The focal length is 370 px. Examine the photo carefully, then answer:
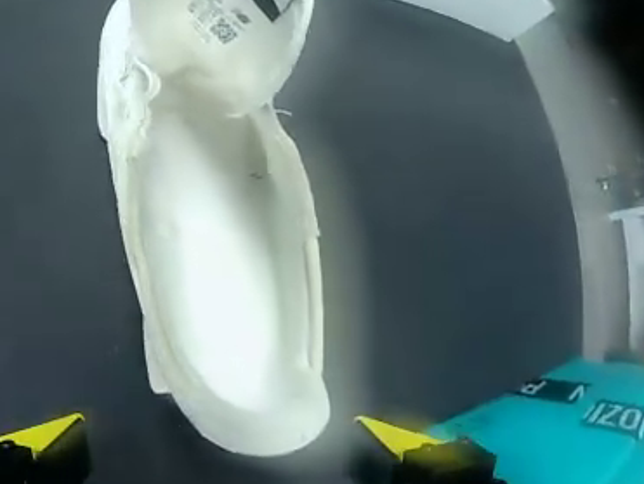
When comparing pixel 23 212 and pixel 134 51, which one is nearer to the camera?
pixel 134 51

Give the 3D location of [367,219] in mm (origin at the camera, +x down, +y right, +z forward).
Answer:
(-16, 33, 262)

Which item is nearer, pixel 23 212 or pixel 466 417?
pixel 23 212

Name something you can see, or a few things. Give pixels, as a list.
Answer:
- shoe (217,242)

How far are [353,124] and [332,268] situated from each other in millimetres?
112

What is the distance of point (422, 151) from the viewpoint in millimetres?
294

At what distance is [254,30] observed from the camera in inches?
4.62

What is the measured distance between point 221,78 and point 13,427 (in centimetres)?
24.4

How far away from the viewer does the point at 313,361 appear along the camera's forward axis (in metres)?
0.142

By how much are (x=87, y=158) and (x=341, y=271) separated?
0.184m

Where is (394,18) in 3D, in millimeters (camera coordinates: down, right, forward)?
(-225, 88, 319)

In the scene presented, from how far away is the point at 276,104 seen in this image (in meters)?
0.251

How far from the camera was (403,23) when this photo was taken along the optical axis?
322 millimetres

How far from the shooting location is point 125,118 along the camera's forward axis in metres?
0.122

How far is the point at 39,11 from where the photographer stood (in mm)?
194

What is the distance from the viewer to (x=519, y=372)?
0.312m

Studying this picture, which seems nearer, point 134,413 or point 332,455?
point 134,413

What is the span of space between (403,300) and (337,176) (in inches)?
3.97
